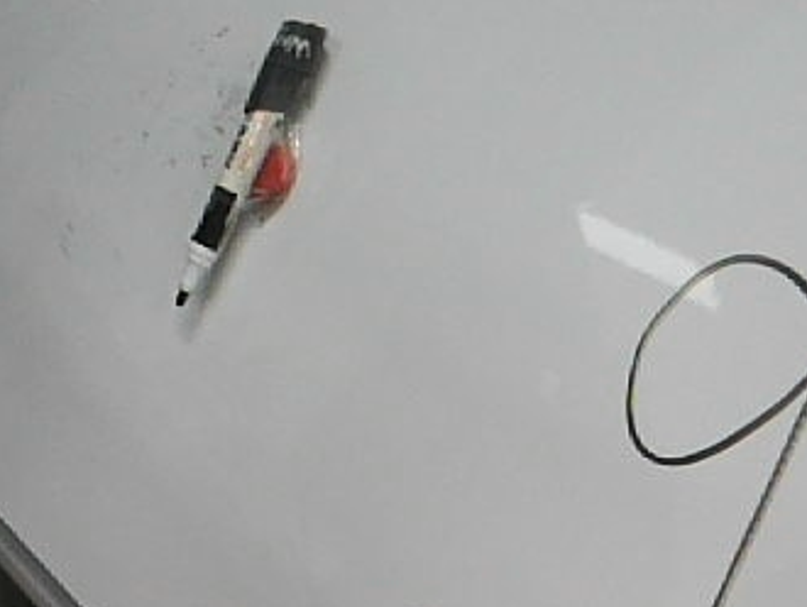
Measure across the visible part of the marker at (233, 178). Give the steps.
Physical size ≈ 13.6 cm
Edge pixels: (176, 293), (310, 26)
Size in pixels = sqrt((310 - 176)^2 + (293 - 26)^2) = 299 px
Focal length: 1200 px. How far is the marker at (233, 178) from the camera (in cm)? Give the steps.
Depth = focal length * physical size / size in pixels = 1200 * 13.6 / 299 = 54.6 cm
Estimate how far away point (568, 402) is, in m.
0.45
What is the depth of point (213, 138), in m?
0.59
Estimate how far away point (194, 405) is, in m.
0.57
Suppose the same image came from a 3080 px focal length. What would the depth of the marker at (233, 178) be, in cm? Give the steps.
Depth = focal length * physical size / size in pixels = 3080 * 13.6 / 299 = 140.1 cm
